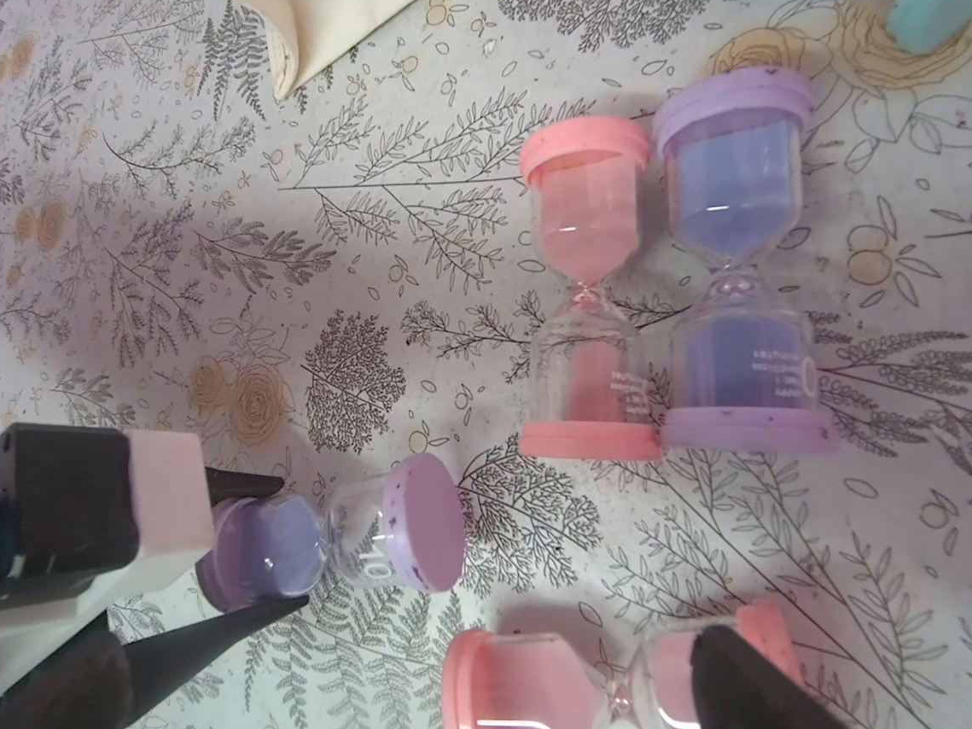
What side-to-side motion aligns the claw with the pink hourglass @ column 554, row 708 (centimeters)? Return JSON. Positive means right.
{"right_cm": 4.5}
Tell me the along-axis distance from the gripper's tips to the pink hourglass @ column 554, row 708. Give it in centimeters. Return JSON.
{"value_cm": 4.8}
